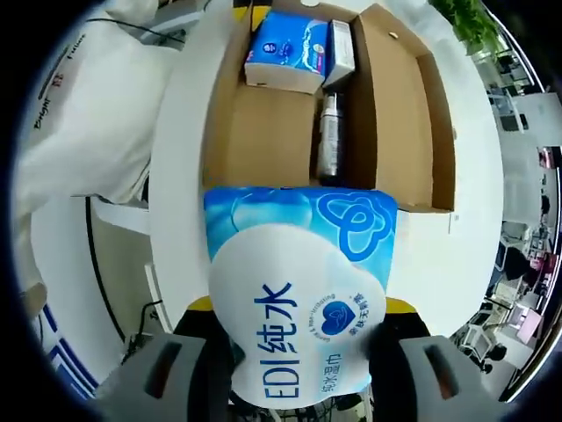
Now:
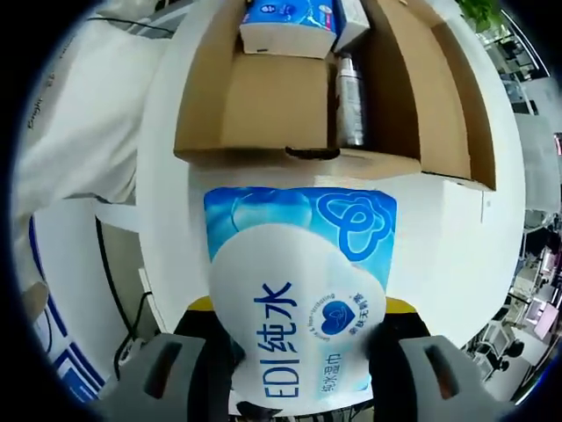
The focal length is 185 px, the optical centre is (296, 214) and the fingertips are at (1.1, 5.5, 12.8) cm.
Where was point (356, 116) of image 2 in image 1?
[333, 151]
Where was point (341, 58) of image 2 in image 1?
[327, 95]
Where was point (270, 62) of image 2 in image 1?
[267, 96]
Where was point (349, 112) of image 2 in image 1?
[327, 148]
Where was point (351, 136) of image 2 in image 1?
[328, 168]
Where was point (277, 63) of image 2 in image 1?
[273, 97]
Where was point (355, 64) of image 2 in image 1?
[338, 103]
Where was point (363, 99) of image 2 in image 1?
[340, 136]
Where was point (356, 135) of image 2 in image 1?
[331, 168]
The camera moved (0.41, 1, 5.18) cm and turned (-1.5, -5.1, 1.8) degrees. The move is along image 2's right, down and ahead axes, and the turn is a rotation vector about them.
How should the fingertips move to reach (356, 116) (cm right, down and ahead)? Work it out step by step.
Same point in image 1: (333, 151)
Lens distortion: too large to triangulate
Depth ≈ 14.7 cm
Right of the camera ≈ 5.5 cm
Down from the camera ≈ -9.0 cm
From the fingertips = (right, down, depth) - fingertips = (5.5, -9.0, 14.7) - (1.1, 5.5, 12.8) = (4.4, -14.5, 1.9) cm
Between the fingers? no
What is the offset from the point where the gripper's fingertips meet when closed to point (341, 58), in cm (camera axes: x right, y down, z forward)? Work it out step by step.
Same point in image 1: (327, 95)
Lens distortion: too large to triangulate
Depth ≈ 14.9 cm
Right of the camera ≈ 5.0 cm
Down from the camera ≈ -17.7 cm
From the fingertips = (right, down, depth) - fingertips = (5.0, -17.7, 14.9) - (1.1, 5.5, 12.8) = (3.9, -23.2, 2.1) cm
Between the fingers? no
